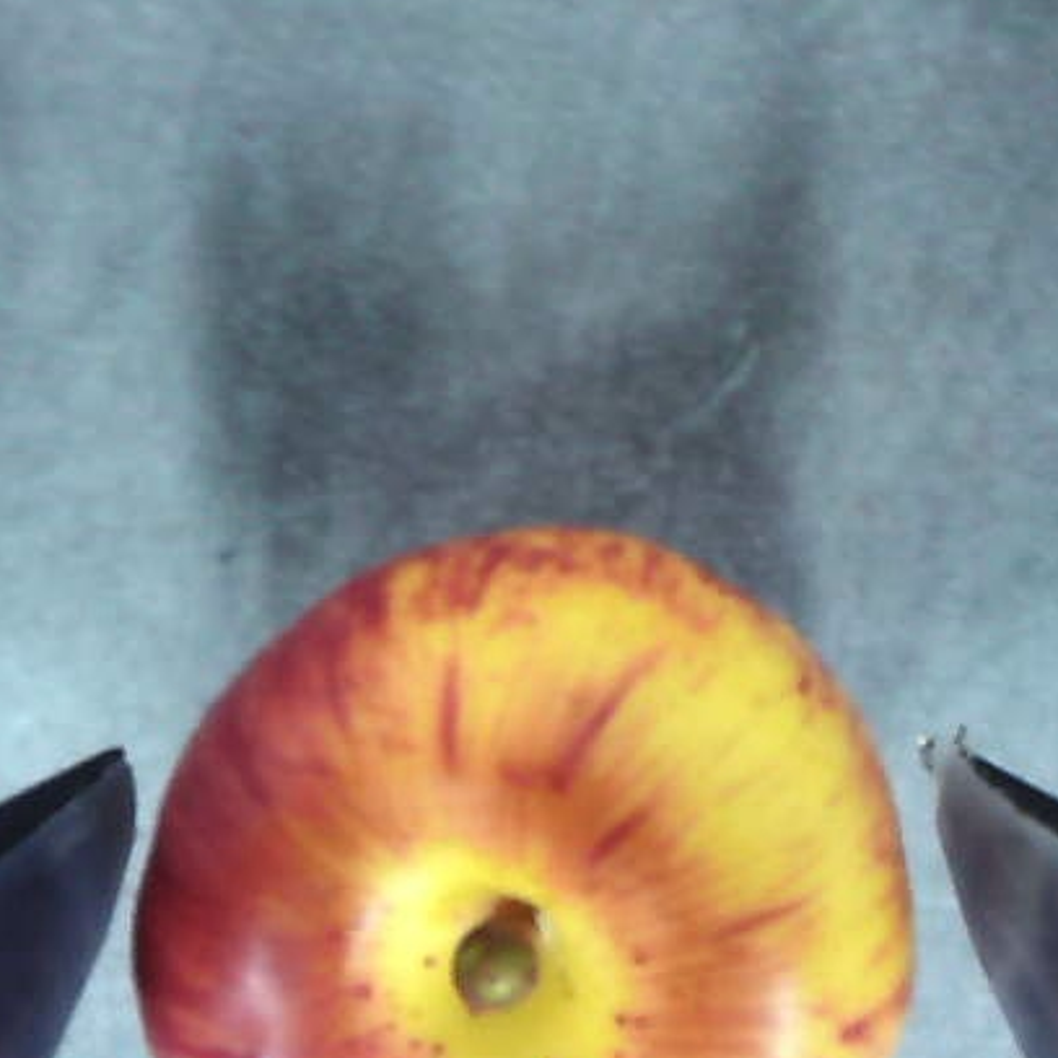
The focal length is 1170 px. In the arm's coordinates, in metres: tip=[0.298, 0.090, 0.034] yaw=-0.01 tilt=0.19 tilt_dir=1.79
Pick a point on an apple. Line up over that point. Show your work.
Apple: pixel (527, 844)
Spot straight below the gripper: (551, 779)
Offset right in the image ~ 0.000 m
Offset up in the image ~ 0.009 m (measured parallel to the ground, though from here the point appears below the landing spot)
Image right, in the arm's axes = (cos(yaw), sin(yaw)) = (cos(-0.01), sin(-0.01)) = (1.000, -0.010)
Image up, in the arm's axes = (-sin(yaw), cos(yaw)) = (0.010, 1.000)
Move = offset right * image right + offset up * image up = 0.000 * (1.000, -0.010) + 0.009 * (0.010, 1.000) = (0.000, 0.009) m
Target = tip + move = (0.298, 0.090) + (0.000, 0.009) = (0.298, 0.099) m
Distance to move = sqrt(0.000**2 + 0.009**2) = 0.009 m
Already lined up (within 0.02 m)? 0.009 < 0.02, so yes
